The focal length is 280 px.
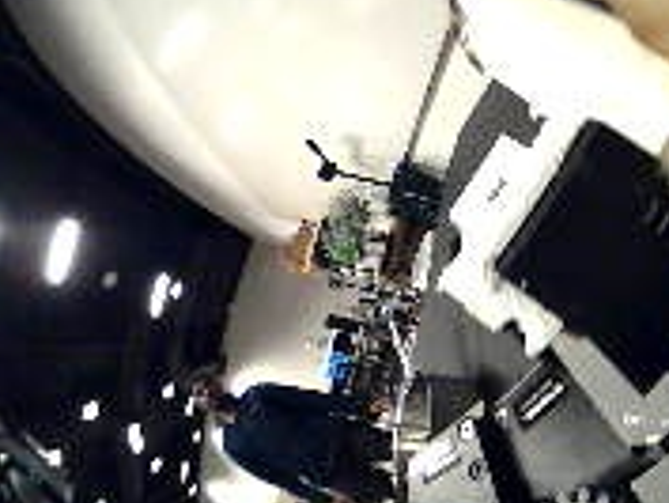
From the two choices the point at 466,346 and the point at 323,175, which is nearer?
the point at 466,346

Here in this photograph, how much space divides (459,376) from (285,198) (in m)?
2.226

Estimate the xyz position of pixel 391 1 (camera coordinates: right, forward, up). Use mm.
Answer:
(99, 491, 560)

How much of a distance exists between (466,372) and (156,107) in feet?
7.050

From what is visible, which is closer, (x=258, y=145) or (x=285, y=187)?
(x=258, y=145)

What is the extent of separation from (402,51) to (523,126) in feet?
1.476

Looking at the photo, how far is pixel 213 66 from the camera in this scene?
3.283ft

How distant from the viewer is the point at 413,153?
1.108m

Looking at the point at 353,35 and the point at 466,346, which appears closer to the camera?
the point at 466,346

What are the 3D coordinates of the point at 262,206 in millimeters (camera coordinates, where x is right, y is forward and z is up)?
(-759, 3062, 448)

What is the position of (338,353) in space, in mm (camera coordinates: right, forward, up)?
(17, 5201, -1802)

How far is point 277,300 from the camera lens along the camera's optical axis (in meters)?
6.538

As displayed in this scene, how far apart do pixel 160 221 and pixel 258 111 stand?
4157mm

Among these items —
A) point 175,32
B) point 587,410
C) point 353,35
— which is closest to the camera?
point 587,410

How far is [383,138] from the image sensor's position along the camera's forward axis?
1.087 meters

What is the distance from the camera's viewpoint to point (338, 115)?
3.419ft

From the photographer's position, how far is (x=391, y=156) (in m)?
1.205

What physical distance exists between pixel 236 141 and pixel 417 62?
1304 mm

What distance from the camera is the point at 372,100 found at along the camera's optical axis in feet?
2.888

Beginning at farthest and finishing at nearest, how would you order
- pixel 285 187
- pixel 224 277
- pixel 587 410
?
pixel 224 277, pixel 285 187, pixel 587 410

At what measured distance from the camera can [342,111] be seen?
3.314ft

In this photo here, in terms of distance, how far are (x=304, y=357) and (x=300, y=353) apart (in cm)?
11.0

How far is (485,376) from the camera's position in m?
0.338
